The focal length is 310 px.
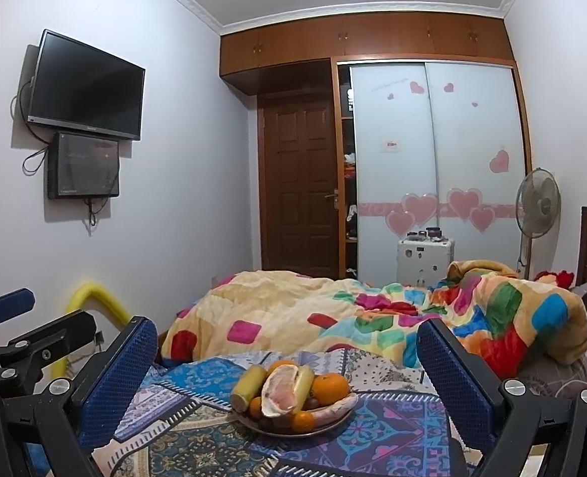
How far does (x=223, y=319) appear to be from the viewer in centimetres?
93.7

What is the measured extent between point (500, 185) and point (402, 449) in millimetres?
2221

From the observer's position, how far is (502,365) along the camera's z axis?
1.895 ft

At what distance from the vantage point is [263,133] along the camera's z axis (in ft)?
10.049

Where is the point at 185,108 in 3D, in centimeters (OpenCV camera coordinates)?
(-77.7, -93.9, 201.0)

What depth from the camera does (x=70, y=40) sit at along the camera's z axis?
91.1cm

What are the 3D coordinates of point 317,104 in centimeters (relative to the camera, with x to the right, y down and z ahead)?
(24.5, -131.6, 285.6)

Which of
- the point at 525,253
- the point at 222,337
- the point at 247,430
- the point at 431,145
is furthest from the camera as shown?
the point at 431,145

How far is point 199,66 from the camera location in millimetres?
2133

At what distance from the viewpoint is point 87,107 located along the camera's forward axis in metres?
1.105

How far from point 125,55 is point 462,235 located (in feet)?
8.307

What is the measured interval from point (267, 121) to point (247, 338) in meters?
2.664

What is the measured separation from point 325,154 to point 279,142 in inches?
19.36

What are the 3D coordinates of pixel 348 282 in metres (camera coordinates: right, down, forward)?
(0.237, 0.188, 1.322)

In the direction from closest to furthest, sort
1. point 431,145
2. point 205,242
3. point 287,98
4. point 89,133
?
1. point 89,133
2. point 431,145
3. point 205,242
4. point 287,98

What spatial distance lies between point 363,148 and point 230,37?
161.2 centimetres

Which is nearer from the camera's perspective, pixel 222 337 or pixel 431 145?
pixel 222 337

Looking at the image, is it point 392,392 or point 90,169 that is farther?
point 90,169

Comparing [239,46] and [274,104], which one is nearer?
[239,46]

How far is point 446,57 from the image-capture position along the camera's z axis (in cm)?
189.4

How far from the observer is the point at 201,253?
2287 mm

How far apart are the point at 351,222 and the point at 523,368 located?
6.135 ft

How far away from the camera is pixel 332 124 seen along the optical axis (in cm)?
283.3
